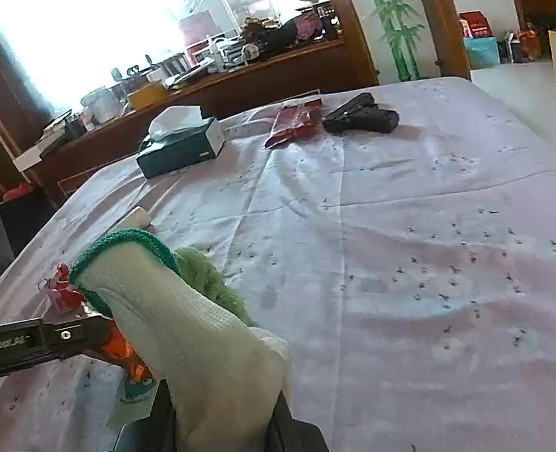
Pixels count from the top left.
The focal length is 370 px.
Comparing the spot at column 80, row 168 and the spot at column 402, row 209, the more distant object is the spot at column 80, row 168.
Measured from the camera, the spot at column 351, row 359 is 22.1 centimetres away.
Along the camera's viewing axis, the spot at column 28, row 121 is 120.3 centimetres out.
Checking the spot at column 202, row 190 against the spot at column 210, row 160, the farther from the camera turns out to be the spot at column 210, row 160.
